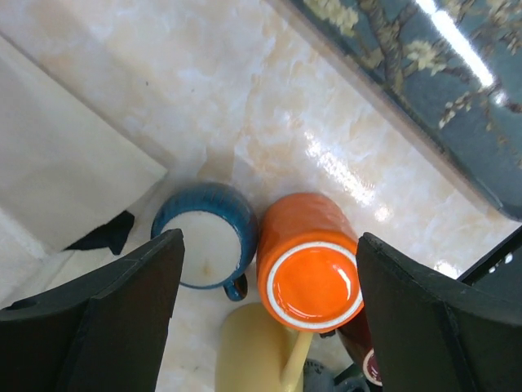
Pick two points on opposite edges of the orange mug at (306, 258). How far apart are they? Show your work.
Actual span: about 11.1 cm
Edges: (300, 194), (313, 331)
Span in pixels = sqrt((313 - 300)^2 + (331 - 194)^2) = 138 px
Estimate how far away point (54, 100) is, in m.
0.274
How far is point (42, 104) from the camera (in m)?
0.267
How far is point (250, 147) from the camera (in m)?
0.306
